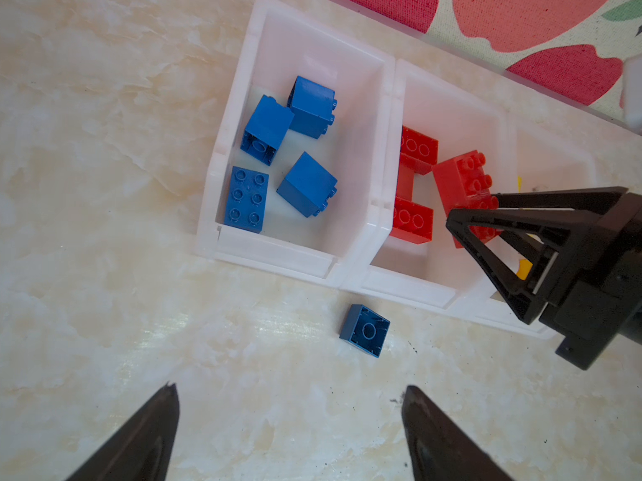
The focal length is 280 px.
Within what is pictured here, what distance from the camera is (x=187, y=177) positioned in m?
0.231

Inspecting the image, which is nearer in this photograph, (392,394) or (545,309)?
(545,309)

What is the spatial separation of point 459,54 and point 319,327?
40.8 cm

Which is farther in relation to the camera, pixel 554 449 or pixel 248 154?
pixel 554 449

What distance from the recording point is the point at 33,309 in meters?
0.174

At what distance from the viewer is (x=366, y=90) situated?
0.838ft

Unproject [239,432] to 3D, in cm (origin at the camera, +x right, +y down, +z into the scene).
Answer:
(-6.4, 14.0, 21.3)

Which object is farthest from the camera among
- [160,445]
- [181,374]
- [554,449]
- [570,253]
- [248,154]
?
[554,449]

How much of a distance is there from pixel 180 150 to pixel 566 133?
53.1 cm

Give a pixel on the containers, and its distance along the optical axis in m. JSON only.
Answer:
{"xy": [277, 253], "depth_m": 0.207}

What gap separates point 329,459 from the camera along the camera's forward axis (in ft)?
0.774

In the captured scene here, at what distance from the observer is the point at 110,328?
19.0 centimetres

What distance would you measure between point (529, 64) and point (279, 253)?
1.600 ft

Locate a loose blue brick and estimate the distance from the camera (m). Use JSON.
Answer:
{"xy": [365, 329], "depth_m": 0.257}

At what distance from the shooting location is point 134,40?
0.234m

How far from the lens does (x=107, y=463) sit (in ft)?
0.190

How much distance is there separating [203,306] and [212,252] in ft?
0.155

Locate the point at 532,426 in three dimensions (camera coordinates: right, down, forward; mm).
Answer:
(222, 185, 325)

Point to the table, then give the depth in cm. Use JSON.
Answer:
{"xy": [67, 209], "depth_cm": 19.2}

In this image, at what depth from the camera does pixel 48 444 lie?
166 mm
